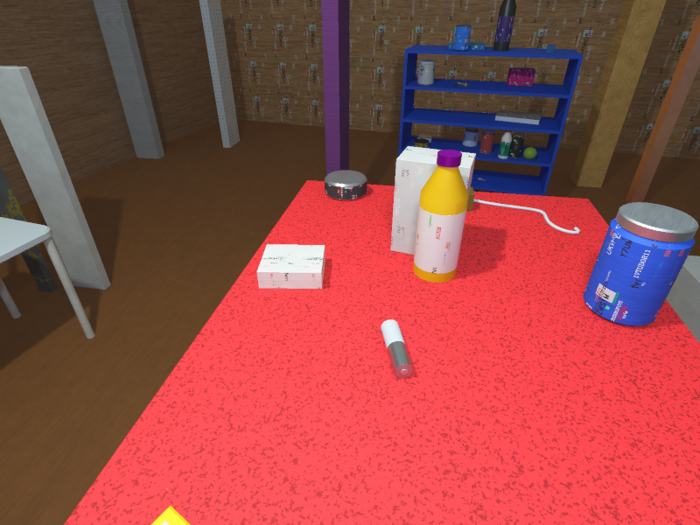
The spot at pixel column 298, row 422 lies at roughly 38.6 centimeters from the camera.
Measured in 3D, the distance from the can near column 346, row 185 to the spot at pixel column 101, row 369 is 119.2 centimeters.
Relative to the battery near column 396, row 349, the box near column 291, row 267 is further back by 12.0 centimeters.
